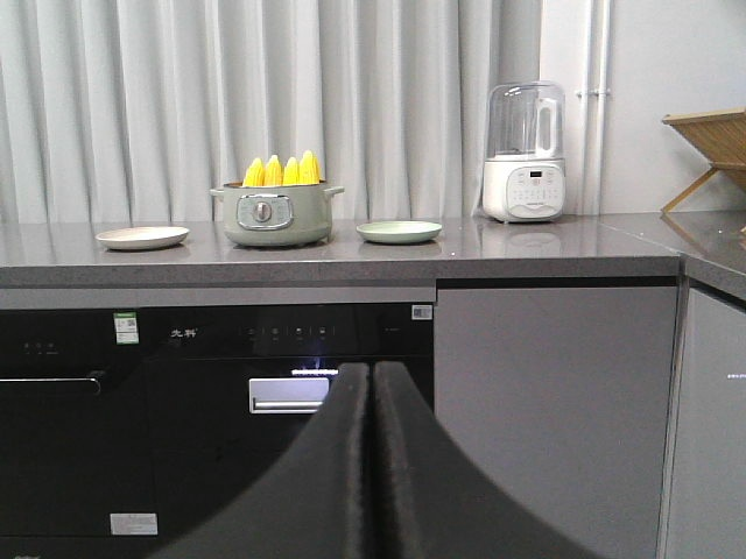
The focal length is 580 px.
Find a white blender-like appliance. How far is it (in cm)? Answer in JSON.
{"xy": [525, 162], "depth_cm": 142.6}
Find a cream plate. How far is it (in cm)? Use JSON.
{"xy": [379, 232], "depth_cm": 124.8}
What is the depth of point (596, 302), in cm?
110.4
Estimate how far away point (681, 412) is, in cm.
111.8
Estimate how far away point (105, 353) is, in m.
1.161
